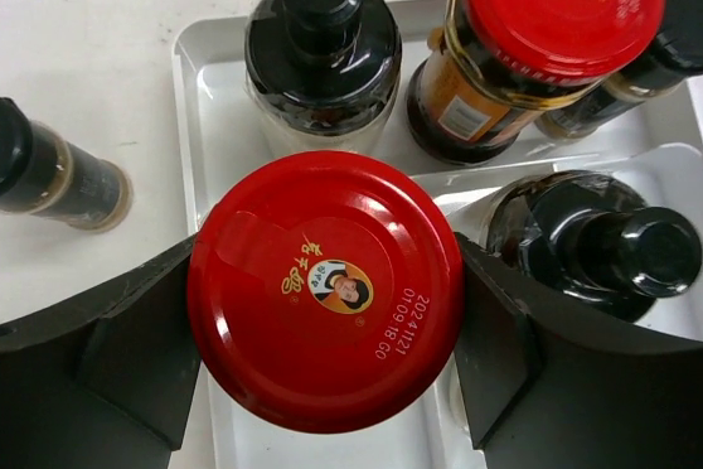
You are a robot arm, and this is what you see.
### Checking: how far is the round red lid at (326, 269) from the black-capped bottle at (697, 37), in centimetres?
17.8 centimetres

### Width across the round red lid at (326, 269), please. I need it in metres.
0.065 metres

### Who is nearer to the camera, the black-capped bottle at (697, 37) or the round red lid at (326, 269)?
The round red lid

